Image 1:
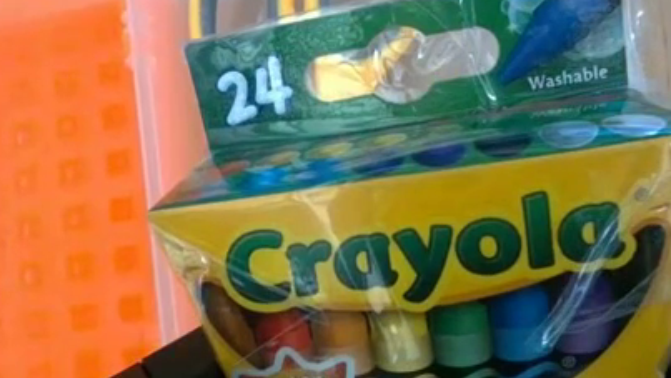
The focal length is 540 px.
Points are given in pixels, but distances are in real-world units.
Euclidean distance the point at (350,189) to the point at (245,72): 1.3 inches.
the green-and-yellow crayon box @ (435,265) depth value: 2.6 inches.
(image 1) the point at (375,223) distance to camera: 2.6 inches.
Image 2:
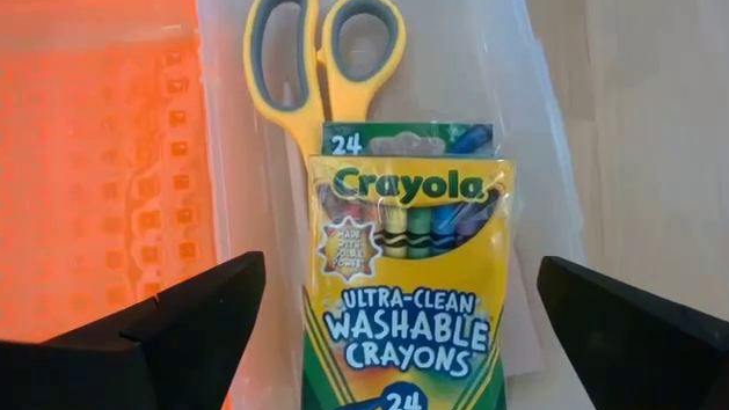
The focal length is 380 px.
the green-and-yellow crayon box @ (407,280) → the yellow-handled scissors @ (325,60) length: 4.2 inches.
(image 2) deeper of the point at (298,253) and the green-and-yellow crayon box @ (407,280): The point at (298,253).
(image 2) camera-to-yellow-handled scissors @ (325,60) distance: 6.8 inches.
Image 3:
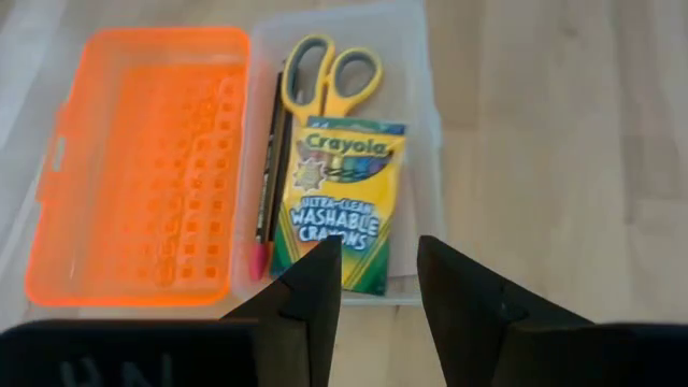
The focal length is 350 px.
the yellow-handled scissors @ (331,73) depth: 10.7 inches.
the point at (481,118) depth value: 10.2 inches.
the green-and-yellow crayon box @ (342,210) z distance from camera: 8.2 inches.
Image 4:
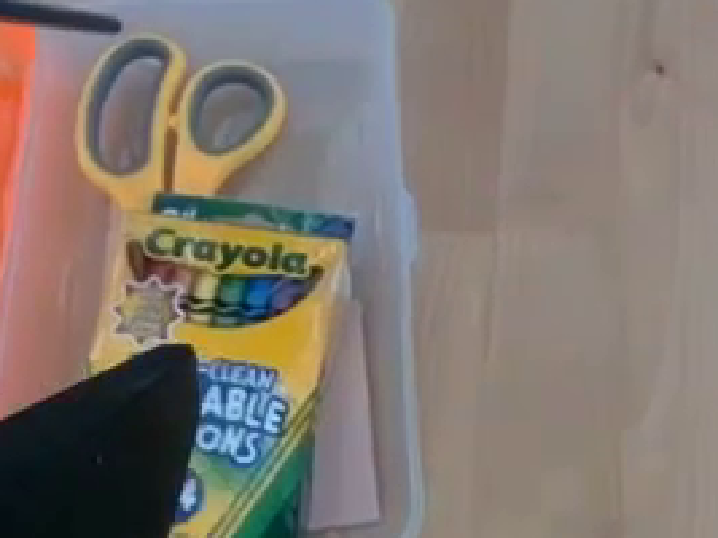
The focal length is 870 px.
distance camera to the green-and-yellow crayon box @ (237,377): 10.3 inches.
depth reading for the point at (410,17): 14.7 inches.
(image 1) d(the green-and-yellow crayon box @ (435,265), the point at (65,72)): 7.4 inches.
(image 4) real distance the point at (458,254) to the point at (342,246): 2.4 inches.
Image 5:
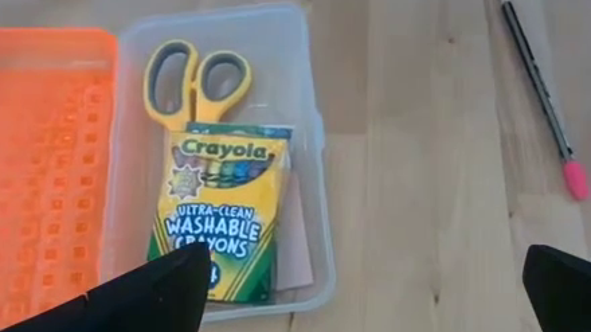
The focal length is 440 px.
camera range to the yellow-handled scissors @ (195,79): 12.9 inches.
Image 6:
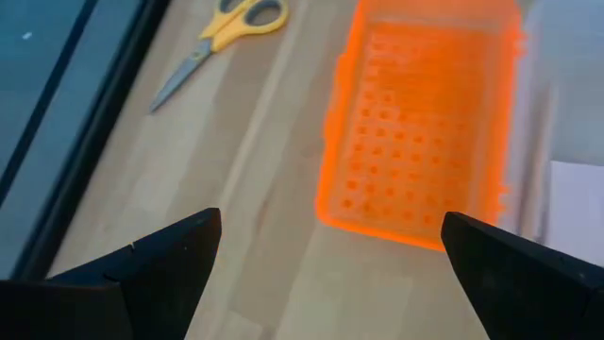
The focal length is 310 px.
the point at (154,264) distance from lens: 2.7 inches.
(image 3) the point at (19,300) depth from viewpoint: 10.9 inches.
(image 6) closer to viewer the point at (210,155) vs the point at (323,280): The point at (323,280).
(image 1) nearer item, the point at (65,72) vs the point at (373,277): The point at (373,277).
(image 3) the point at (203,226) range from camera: 10.4 inches.
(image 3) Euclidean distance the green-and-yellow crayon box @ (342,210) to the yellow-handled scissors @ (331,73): 4.8 inches.
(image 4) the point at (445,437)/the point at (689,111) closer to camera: The point at (445,437).
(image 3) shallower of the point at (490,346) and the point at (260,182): The point at (490,346).
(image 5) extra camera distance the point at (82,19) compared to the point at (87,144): 2.3 inches.
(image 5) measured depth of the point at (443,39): 13.5 inches.
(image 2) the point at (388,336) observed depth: 4.9 inches.
